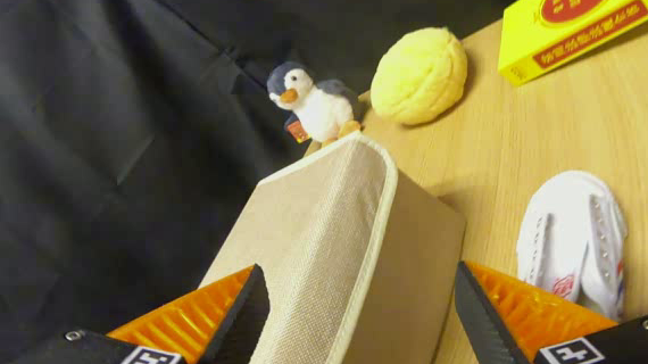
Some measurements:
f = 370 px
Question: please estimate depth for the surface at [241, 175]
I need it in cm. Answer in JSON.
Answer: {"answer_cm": 120.3}

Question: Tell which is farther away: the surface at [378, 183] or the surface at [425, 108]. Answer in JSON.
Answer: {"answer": "surface at [425, 108]"}

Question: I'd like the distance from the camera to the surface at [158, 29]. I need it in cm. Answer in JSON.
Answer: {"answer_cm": 104.9}

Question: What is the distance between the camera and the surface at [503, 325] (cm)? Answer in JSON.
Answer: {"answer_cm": 9.6}

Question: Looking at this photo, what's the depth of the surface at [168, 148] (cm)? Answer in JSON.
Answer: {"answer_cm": 108.8}

